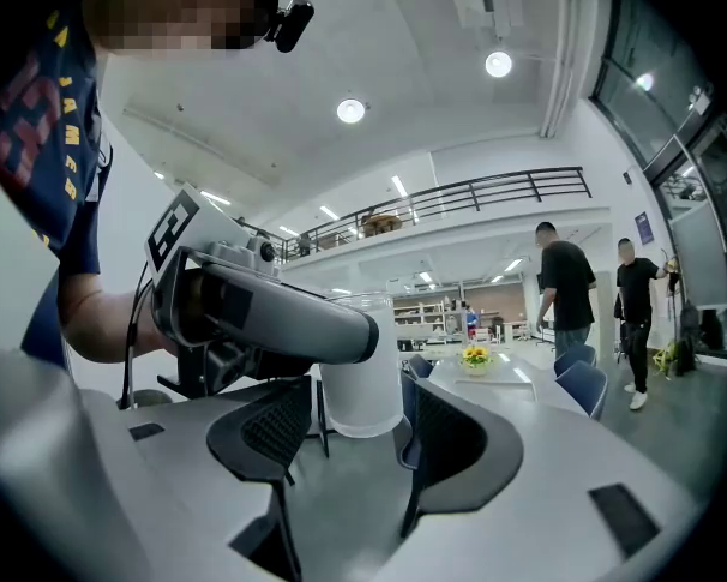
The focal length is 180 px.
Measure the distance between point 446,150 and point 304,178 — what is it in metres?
4.026

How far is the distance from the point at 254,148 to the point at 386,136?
352.5 cm

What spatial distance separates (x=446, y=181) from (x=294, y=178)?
4369 millimetres

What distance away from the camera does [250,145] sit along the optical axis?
11.850 feet

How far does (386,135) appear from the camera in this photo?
352.3cm

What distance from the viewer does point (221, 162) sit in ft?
12.739

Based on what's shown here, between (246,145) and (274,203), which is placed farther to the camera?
(274,203)

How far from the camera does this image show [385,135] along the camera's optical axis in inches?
139.17

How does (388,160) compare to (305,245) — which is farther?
(305,245)

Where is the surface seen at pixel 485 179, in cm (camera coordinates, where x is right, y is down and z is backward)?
(243.7, -221.9, -290.1)

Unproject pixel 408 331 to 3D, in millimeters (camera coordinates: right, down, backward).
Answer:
(868, 786, -3400)

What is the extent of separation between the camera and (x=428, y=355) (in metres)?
3.470

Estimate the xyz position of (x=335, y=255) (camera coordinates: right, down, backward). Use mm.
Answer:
(-639, -819, -4043)

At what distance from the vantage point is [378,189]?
5.746 metres

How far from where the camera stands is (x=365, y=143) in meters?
3.768

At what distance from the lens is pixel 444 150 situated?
136.78 inches

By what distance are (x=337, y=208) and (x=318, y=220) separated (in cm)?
121.5

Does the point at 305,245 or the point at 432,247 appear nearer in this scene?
the point at 432,247

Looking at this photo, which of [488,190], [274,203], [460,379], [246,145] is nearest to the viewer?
[460,379]

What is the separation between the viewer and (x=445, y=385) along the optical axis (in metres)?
0.872

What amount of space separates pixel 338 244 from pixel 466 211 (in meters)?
3.086

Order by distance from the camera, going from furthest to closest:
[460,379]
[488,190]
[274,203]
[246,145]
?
[274,203] → [246,145] → [488,190] → [460,379]

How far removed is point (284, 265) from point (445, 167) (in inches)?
189.25
